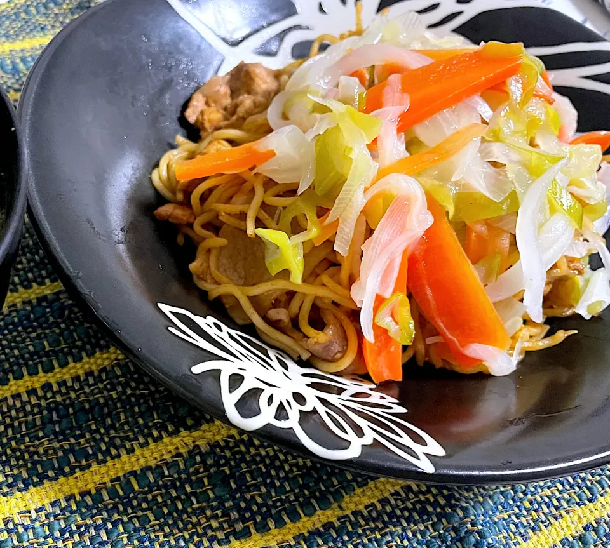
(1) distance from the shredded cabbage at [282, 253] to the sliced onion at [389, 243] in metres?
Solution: 0.032
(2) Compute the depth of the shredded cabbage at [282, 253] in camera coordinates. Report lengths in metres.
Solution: 0.281
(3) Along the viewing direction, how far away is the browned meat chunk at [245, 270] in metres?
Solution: 0.304
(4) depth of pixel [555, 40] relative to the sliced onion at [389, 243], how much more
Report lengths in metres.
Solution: 0.097
